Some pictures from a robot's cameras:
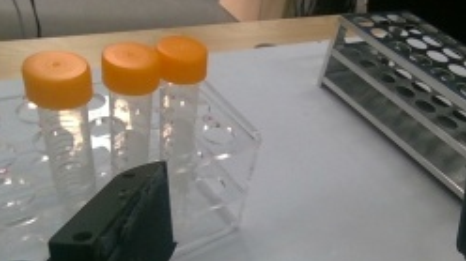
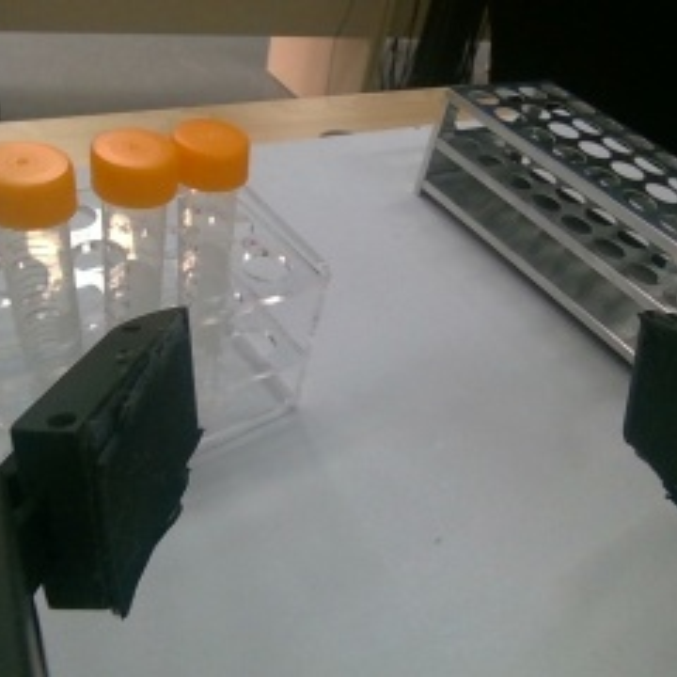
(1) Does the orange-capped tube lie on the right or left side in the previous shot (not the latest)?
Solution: left
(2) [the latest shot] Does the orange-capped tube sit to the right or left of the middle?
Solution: left
